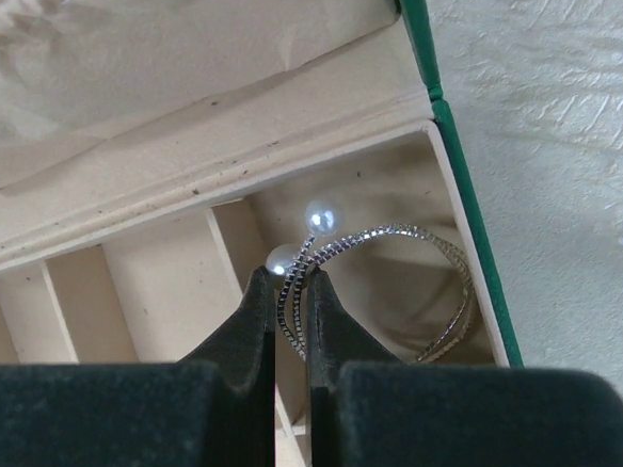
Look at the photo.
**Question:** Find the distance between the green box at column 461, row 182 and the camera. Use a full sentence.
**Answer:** The depth of the green box at column 461, row 182 is 10.5 centimeters.

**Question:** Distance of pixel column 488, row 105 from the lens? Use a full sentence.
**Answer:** From where the picture was taken, pixel column 488, row 105 is about 15.6 centimeters away.

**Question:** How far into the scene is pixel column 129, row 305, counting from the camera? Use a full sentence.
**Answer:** Pixel column 129, row 305 lies at roughly 20.0 centimeters from the camera.

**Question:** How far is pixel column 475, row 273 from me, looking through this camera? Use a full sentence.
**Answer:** The camera sees pixel column 475, row 273 at a depth of 10.4 centimeters.

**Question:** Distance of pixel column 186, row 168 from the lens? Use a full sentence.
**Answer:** From the viewpoint of this photo, pixel column 186, row 168 is 12.3 centimeters away.

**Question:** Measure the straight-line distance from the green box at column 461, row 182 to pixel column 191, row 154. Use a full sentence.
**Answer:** The distance of the green box at column 461, row 182 from pixel column 191, row 154 is about 6.8 centimeters.

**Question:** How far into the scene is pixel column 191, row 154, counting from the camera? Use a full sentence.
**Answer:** The distance between the lens and pixel column 191, row 154 is 12.2 centimeters.

